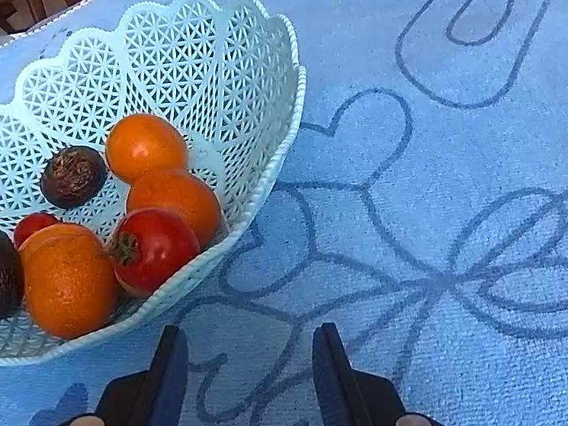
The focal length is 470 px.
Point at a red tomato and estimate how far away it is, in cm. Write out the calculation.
Location: (154, 243)
Edge pixels: (115, 274), (182, 217)
Apparent size = sqrt((182 - 115)^2 + (274 - 217)^2) = 88 px
Actual size ≈ 2.7 cm
Distance from the camera = focal length * actual size / apparent size = 470 * 2.7 / 88 = 14.4 cm
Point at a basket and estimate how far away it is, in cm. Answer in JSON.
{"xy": [222, 72], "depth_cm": 24.4}
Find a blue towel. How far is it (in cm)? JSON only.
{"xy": [548, 209], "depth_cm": 15.4}
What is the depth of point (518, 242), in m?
0.152
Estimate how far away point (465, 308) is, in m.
0.145
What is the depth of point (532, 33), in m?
0.212
